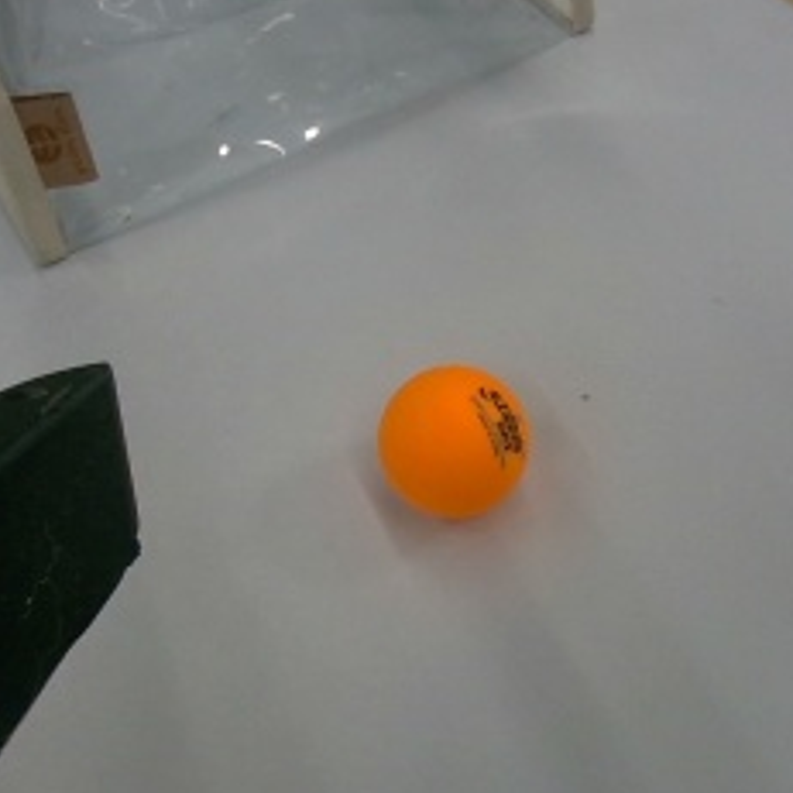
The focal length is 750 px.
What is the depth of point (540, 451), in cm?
22.0
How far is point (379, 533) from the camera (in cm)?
20.8
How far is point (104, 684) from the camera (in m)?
0.188
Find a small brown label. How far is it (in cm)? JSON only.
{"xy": [49, 118], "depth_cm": 23.4}
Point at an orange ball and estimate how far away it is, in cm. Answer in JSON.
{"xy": [454, 420], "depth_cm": 18.3}
